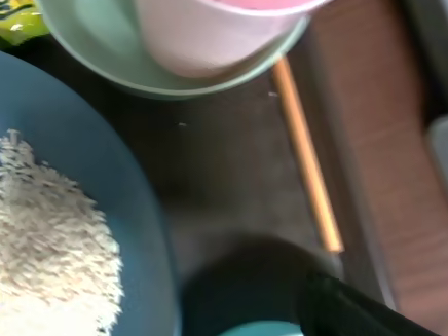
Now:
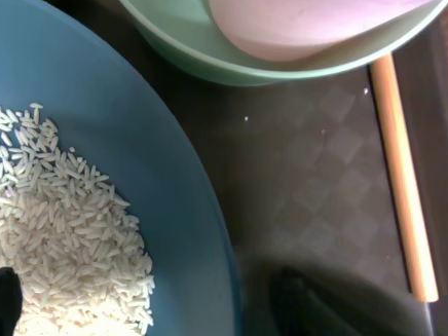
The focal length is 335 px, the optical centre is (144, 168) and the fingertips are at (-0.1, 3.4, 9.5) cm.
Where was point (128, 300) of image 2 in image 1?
[102, 277]
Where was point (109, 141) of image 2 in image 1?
[70, 151]
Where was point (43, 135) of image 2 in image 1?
[21, 153]
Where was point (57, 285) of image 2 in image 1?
[43, 270]
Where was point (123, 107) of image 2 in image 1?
[79, 126]
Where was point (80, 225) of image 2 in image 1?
[57, 222]
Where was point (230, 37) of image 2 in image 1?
[162, 65]
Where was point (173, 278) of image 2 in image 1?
[133, 255]
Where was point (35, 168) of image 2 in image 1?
[16, 180]
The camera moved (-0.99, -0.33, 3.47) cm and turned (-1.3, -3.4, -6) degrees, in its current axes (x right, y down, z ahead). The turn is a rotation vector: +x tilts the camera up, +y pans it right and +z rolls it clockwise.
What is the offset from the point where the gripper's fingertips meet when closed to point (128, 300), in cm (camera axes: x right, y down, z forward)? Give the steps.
In image 1: (102, 277)
Lens distortion: small
Corrected for the turn = (102, 277) rotated by (1.3, 3.4, 6) degrees = (112, 264)
Parallax in y = 264 - 300 = -36 px
Pixels from centre = 264 - 168 = 96 px
Depth = (focal length × move down - pixels from centre × move ahead) / parallax = (335 × (-0.33) - 96 × 3.47) / (-36) = (-110.55 - 333.12) / (-36) = -443.67 / (-36) = 12.3 cm
Right of the camera = (x - centre x) × depth / focal length = (128 - 144) × 12.3 / 335 = -0.6 cm
Down from the camera = (y - centre y) × depth / focal length = (300 - 168) × 12.3 / 335 = 4.8 cm
Offset = (right, down, depth) - fingertips = (-0.6, 4.8, 12.3) - (-0.1, 3.4, 9.5) = (-0.5, 1.4, 2.8) cm
Between the fingers? no
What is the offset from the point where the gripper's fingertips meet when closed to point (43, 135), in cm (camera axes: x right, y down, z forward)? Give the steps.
In image 1: (21, 153)
Lens distortion: small
Corrected for the turn = (21, 153) rotated by (1.3, 3.4, 6) degrees = (45, 134)
Parallax in x = 45 - 43 = 2 px, too small to triangulate
Estimated depth ≈ 13.0 cm
Right of the camera = (x - centre x) × depth / focal length = (43 - 144) × 13.0 / 335 = -3.9 cm
Down from the camera = (y - centre y) × depth / focal length = (135 - 168) × 13.0 / 335 = -1.3 cm
Offset = (right, down, depth) - fingertips = (-3.9, -1.3, 13.0) - (-0.1, 3.4, 9.5) = (-3.8, -4.7, 3.5) cm
Between the fingers? no
